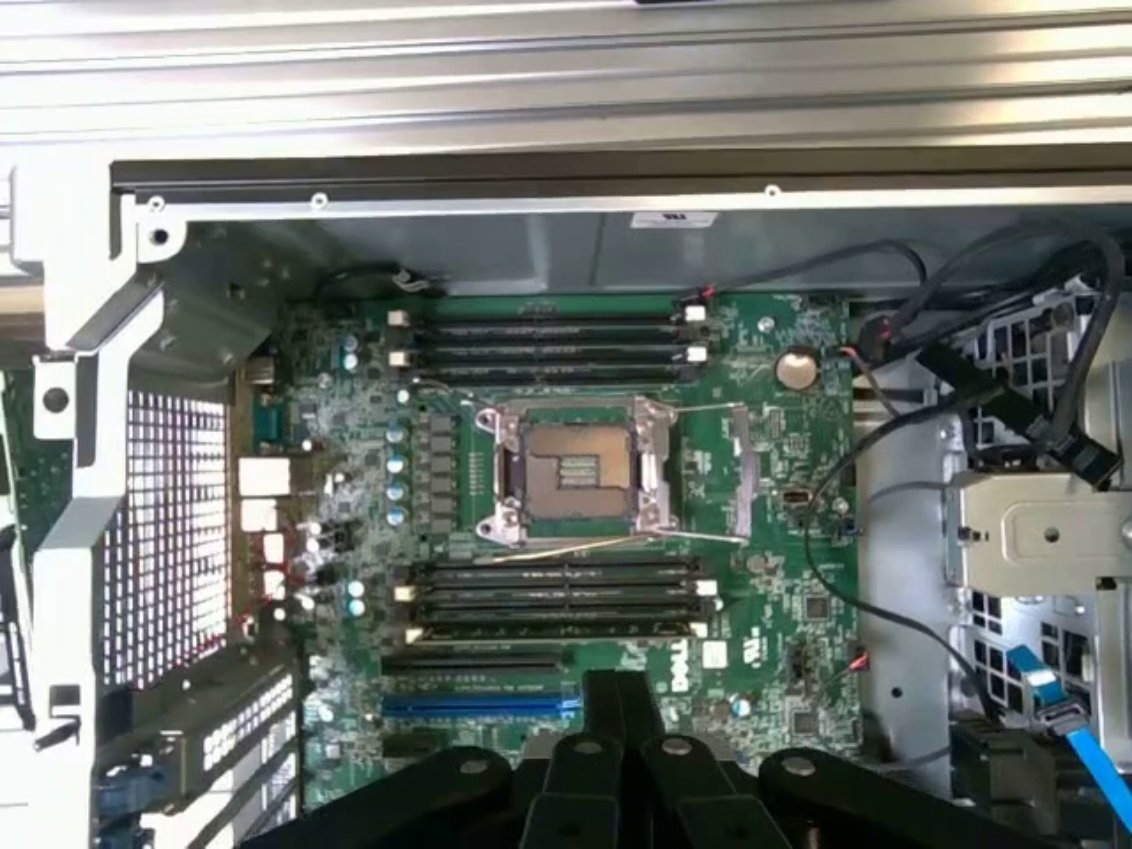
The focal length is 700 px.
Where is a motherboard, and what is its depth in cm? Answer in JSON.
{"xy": [556, 490], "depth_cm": 35.3}
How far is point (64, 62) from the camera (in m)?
0.385
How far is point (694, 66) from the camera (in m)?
0.388
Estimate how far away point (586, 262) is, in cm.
29.7
